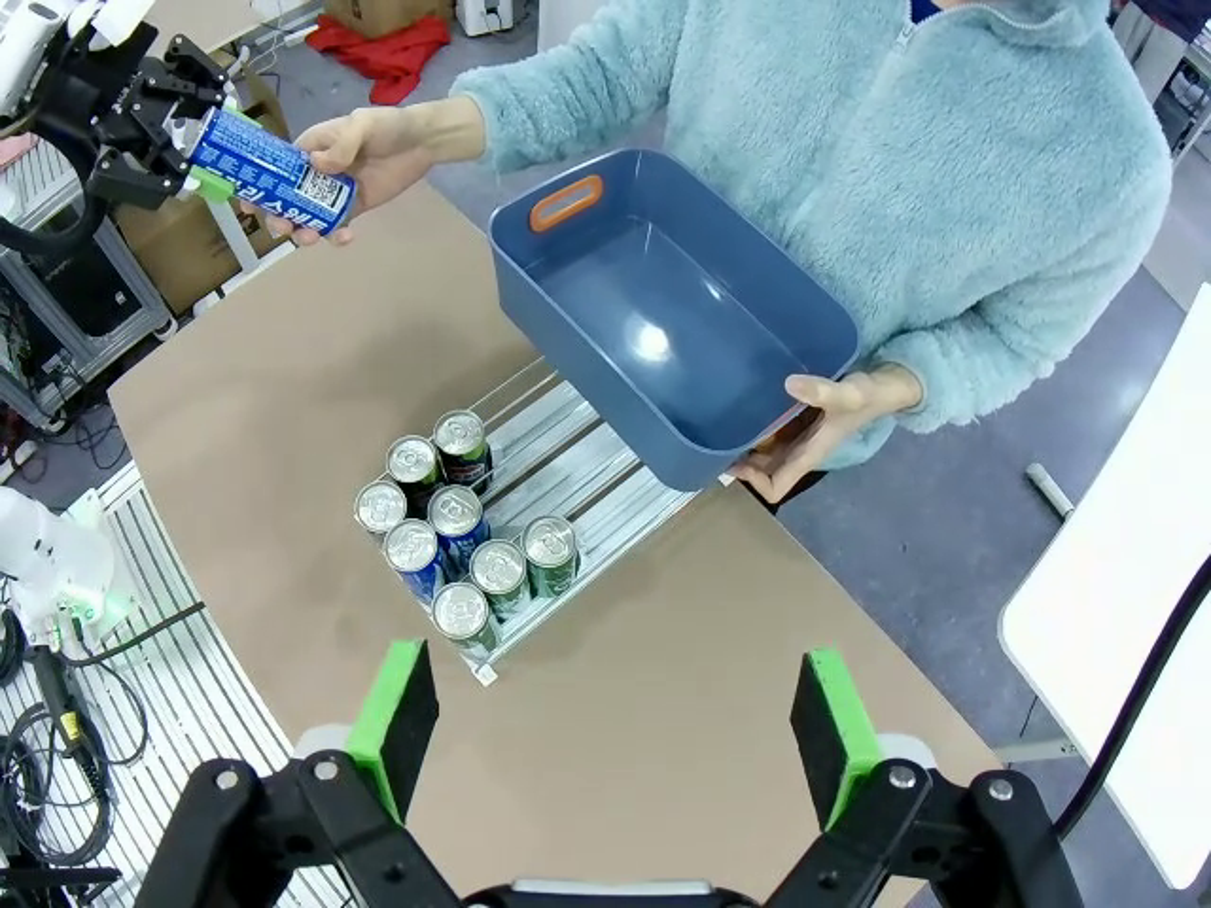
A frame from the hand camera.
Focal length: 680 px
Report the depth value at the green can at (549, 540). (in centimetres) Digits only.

62.0

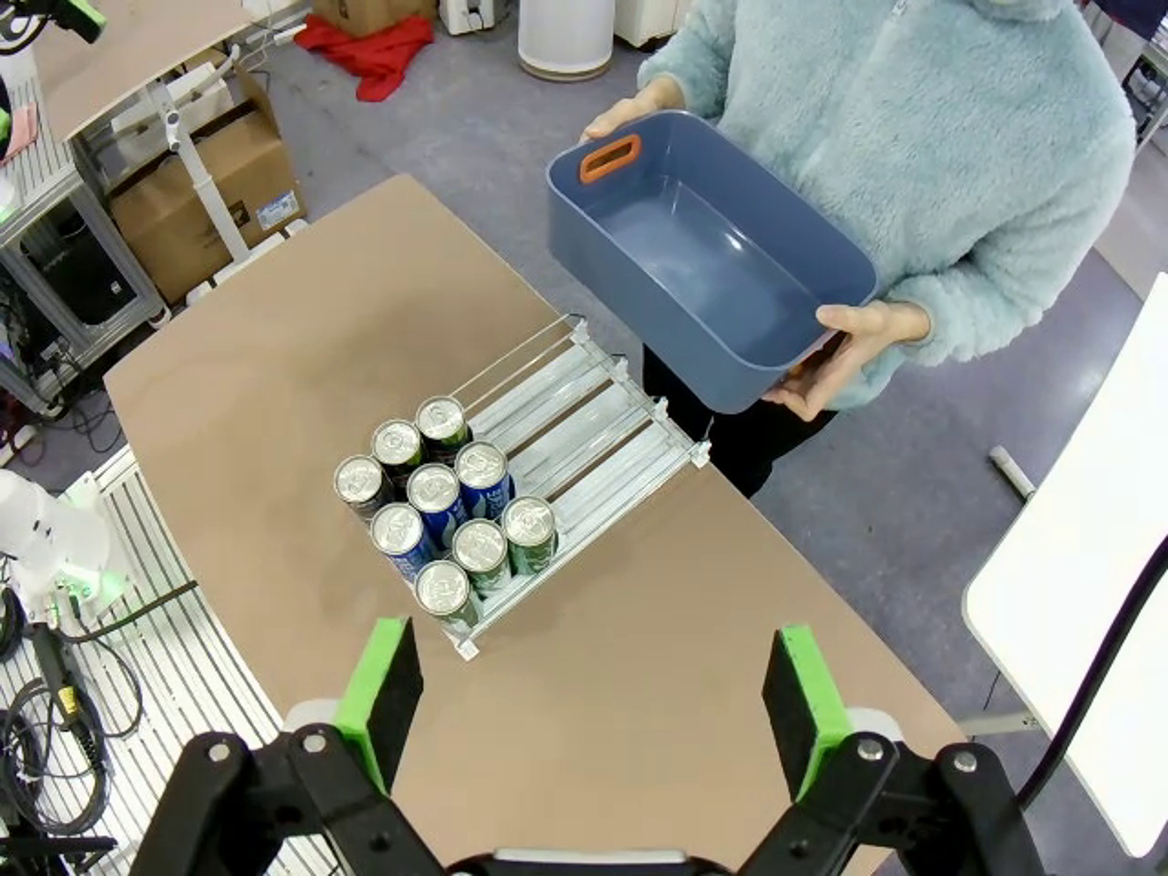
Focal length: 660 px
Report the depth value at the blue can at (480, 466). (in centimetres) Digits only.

63.9

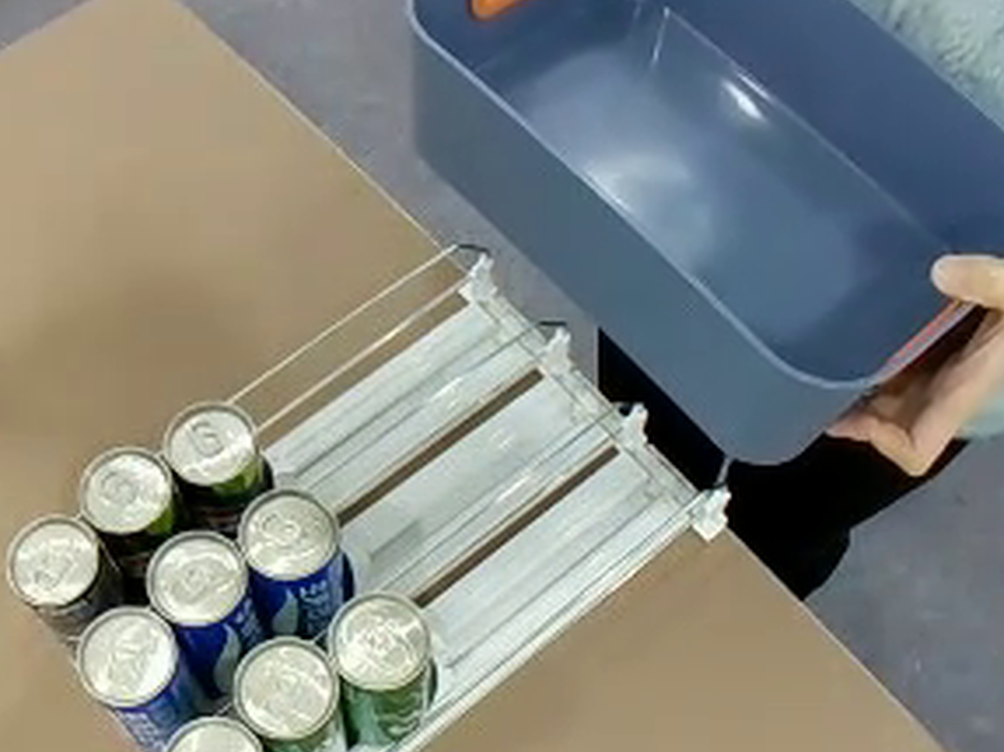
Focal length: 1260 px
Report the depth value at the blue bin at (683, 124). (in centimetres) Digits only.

66.6

